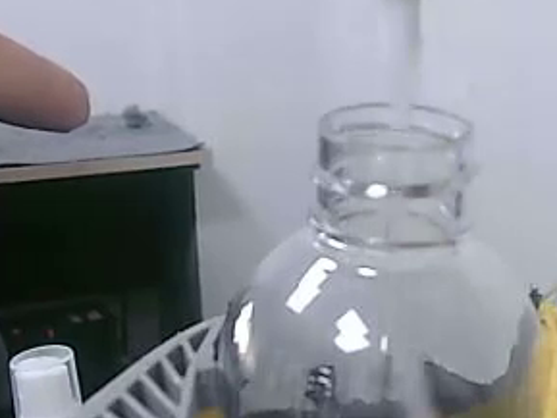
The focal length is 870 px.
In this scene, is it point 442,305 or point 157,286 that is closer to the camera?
point 442,305

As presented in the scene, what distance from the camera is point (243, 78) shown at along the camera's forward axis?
5.638ft

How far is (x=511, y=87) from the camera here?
1.072m

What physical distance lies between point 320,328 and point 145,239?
65.12 inches

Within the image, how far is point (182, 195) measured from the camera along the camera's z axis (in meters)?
1.734

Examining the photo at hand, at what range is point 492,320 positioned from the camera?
0.117 m

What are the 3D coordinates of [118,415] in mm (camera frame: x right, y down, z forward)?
(-20, 26, 112)

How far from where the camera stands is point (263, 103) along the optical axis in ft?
5.524

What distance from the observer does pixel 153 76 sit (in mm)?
1962

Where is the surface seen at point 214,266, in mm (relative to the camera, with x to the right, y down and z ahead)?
(-128, 117, 1797)

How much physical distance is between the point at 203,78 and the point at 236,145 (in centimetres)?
17.0

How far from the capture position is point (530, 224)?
1.081 m

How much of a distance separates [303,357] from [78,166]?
1642 millimetres

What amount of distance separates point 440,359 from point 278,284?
25mm

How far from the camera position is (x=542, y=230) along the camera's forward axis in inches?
41.89

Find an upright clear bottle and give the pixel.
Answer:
[382, 309]

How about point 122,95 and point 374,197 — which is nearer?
point 374,197
